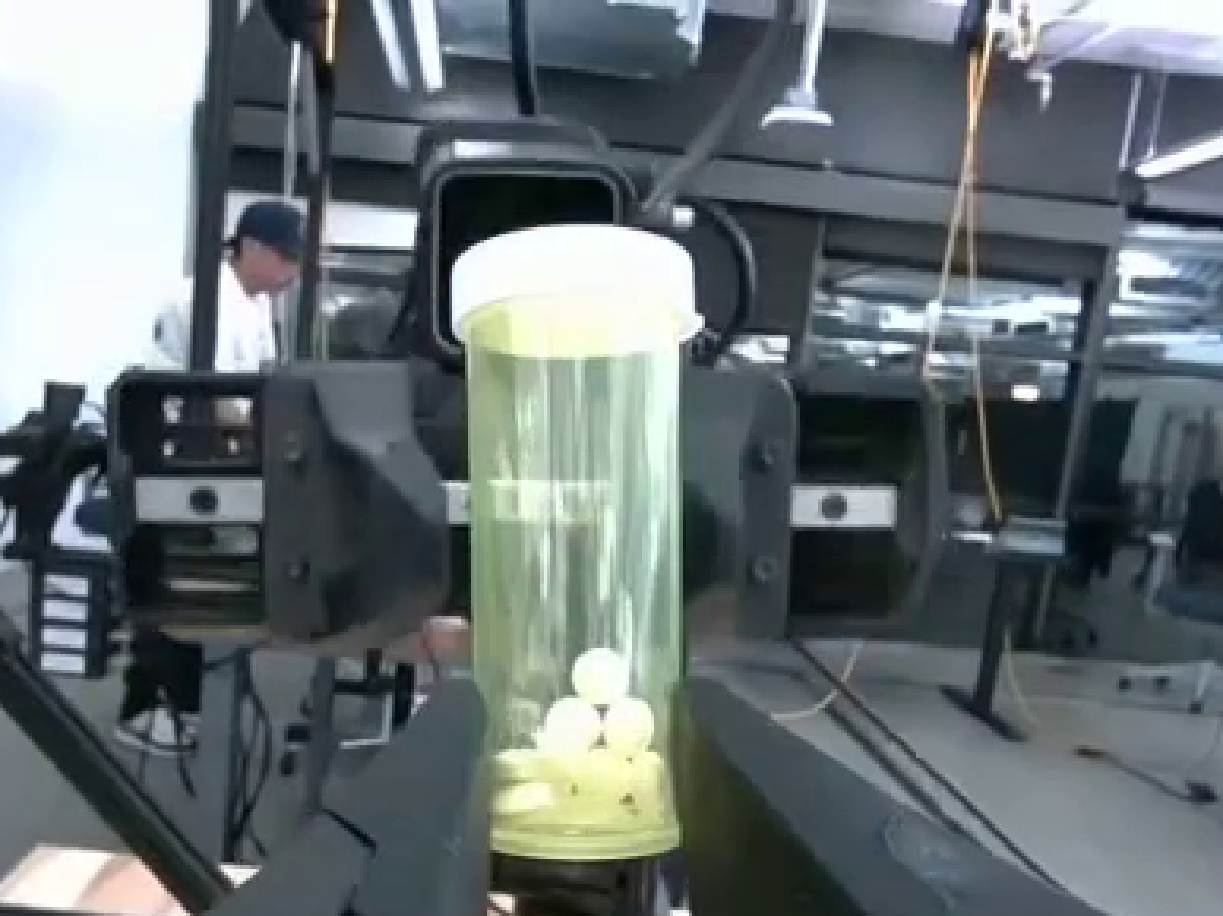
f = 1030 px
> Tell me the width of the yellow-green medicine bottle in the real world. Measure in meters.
Approx. 0.021 m
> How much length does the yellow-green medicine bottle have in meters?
Approx. 0.062 m
